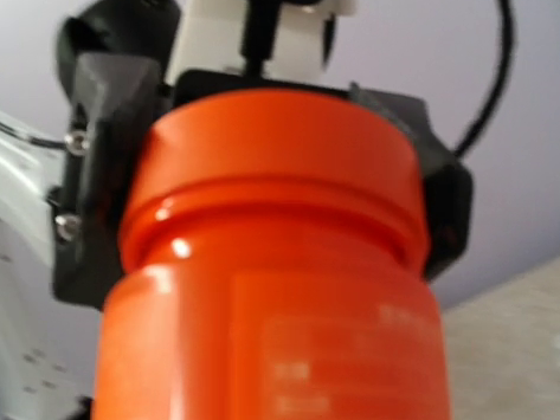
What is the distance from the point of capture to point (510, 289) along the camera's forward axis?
737mm

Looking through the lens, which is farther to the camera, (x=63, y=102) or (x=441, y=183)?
(x=63, y=102)

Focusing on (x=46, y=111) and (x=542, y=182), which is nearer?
(x=46, y=111)

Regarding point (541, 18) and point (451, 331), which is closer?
point (451, 331)

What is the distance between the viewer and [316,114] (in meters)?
0.083

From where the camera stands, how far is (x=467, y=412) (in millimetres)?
544

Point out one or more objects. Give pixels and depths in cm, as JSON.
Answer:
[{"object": "cap", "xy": [277, 142], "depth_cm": 7.9}]

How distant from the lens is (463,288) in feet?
2.681

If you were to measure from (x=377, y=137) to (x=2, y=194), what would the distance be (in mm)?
303

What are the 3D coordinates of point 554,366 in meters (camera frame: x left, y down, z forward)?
(-0.268, 0.152, 0.552)

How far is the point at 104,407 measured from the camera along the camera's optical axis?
75 millimetres

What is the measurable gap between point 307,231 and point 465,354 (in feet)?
2.033

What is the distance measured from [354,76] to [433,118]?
0.119 m

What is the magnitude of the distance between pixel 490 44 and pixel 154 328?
2.574ft

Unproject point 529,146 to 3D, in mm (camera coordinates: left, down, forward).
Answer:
(-342, -87, 792)

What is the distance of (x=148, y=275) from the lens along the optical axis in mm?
76

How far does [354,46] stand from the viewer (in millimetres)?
736

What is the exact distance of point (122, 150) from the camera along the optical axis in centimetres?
8.9
